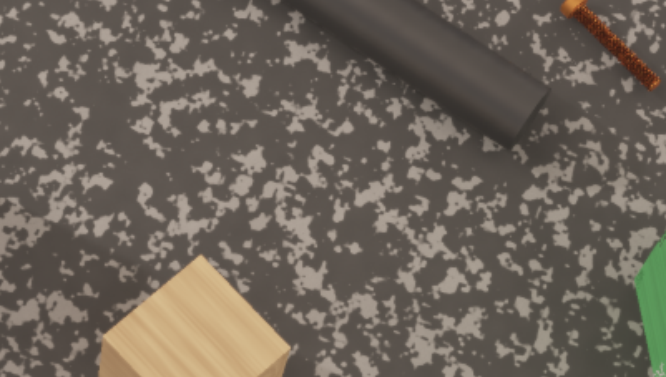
### How far does the cube located at (191, 362) lie from the point of view of this shot?
73.3cm

### How far into the scene is point (402, 274), counting from the camera?
79.7cm

### What distance separates the bolt located at (608, 39) from the camera?
83.3cm

### Give me the range from the camera to point (397, 20).
80.5cm

### In this picture, how far from the camera is point (127, 366)?
73.4cm

### What is the distance between the camera and point (411, 12)?
80.7cm

